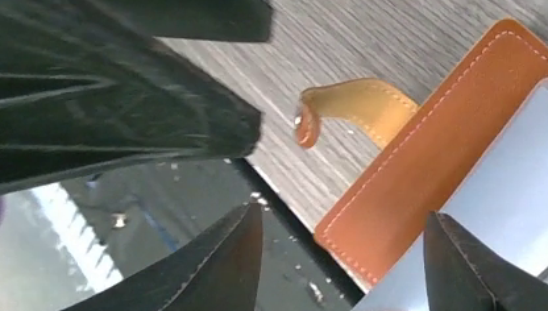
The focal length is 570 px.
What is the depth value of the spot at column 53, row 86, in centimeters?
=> I'd say 12.4 cm.
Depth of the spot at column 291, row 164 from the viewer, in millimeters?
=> The depth is 261 mm.
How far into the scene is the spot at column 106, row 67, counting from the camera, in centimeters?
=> Somewhere near 12.2 cm.
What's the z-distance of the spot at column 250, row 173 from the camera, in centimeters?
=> The camera is 27.6 cm from the spot at column 250, row 173.
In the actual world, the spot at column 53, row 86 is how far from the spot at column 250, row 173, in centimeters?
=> Somewhere around 15.8 cm.
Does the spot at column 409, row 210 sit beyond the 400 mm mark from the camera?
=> No.
